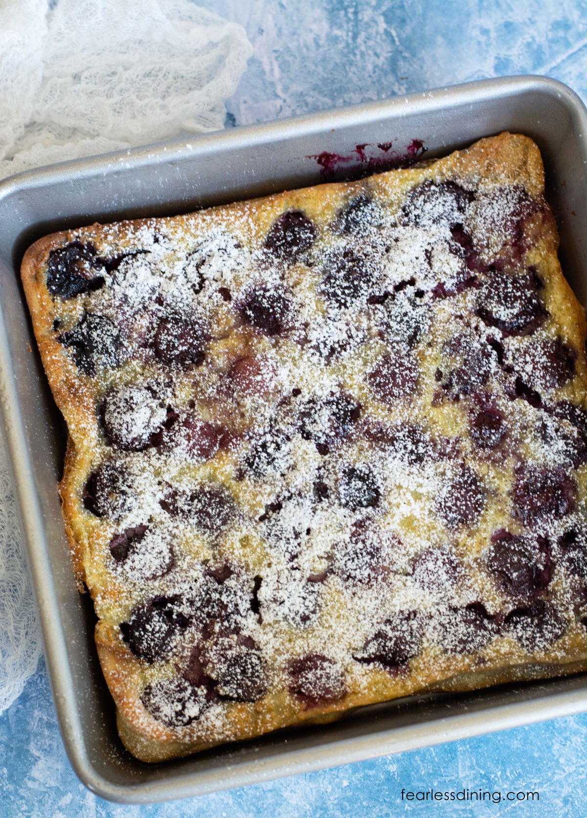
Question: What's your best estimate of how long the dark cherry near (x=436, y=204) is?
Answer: 1.0 in

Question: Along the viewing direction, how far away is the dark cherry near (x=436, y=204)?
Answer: 12.7 in

